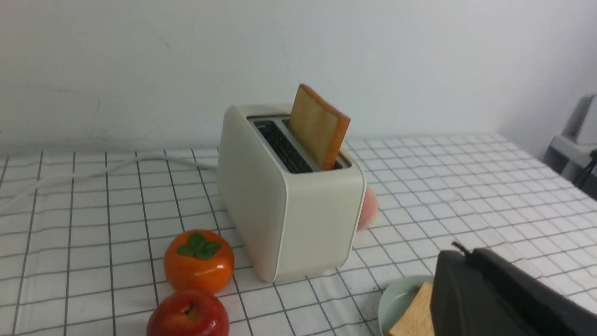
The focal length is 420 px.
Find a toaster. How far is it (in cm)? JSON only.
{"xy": [289, 214], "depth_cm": 47.0}
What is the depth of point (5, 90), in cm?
62.6
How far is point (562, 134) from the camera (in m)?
1.203
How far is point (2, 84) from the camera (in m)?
0.621
